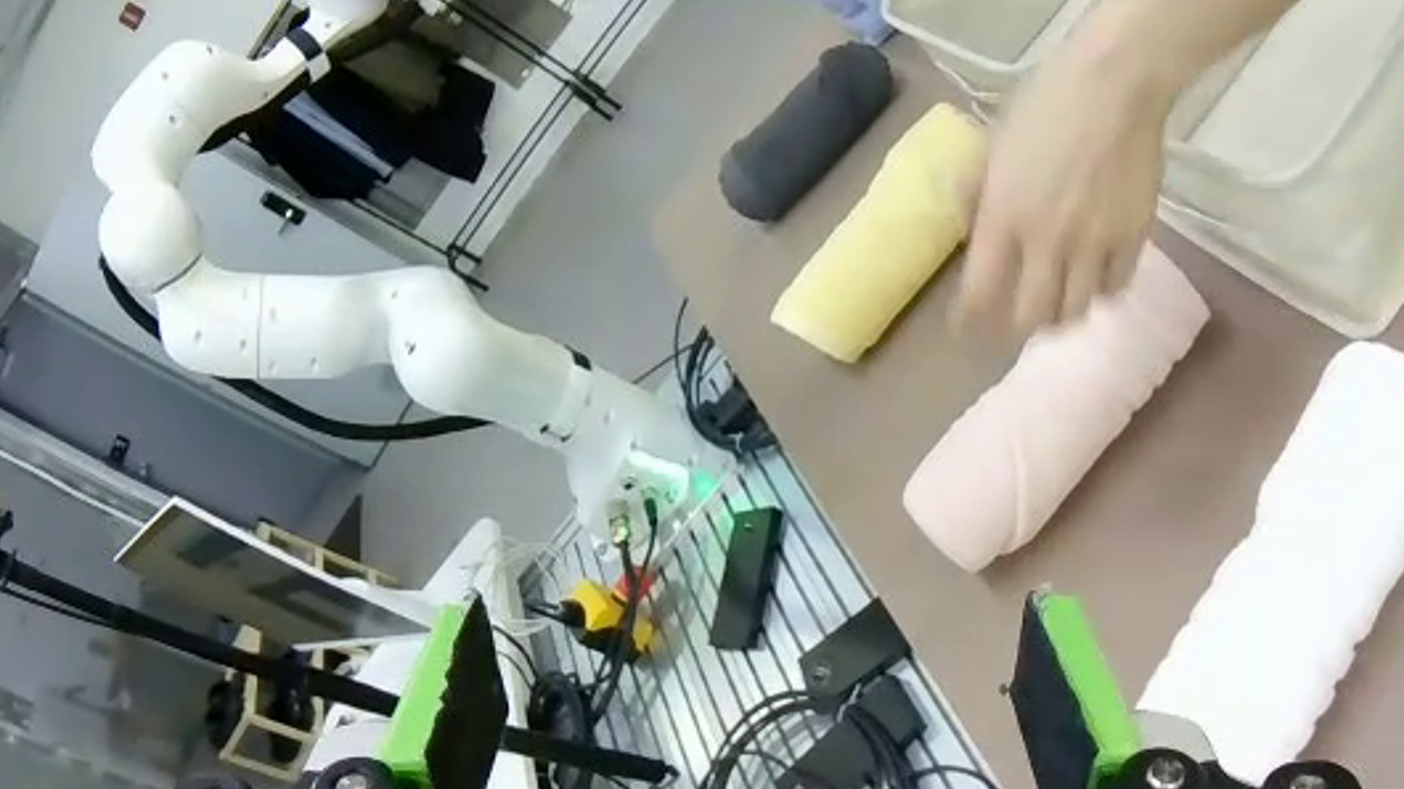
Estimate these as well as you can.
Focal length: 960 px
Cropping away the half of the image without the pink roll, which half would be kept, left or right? right
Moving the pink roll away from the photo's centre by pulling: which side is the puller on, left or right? right
